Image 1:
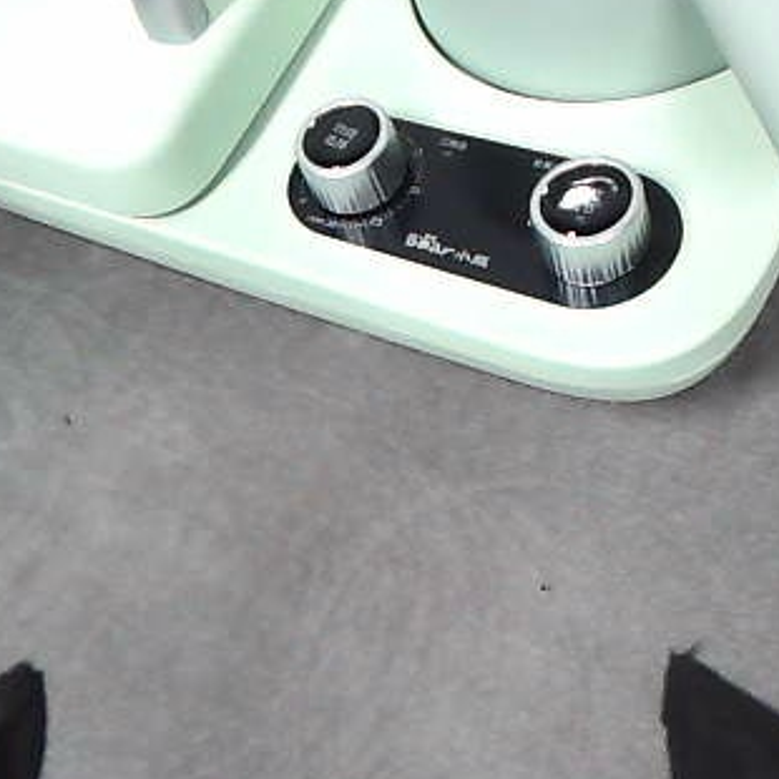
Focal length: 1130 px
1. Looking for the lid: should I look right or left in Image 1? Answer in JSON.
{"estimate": "left"}
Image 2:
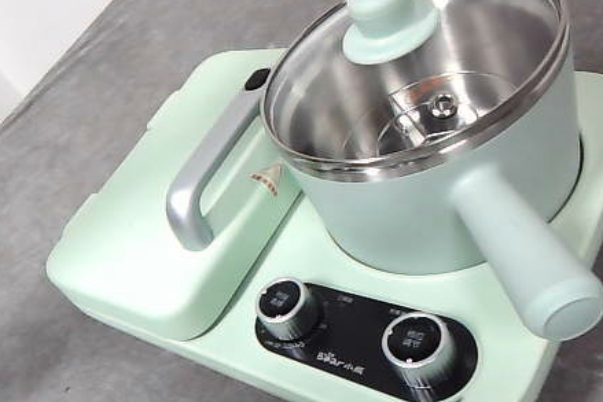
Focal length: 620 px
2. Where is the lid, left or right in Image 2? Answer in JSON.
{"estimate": "right"}
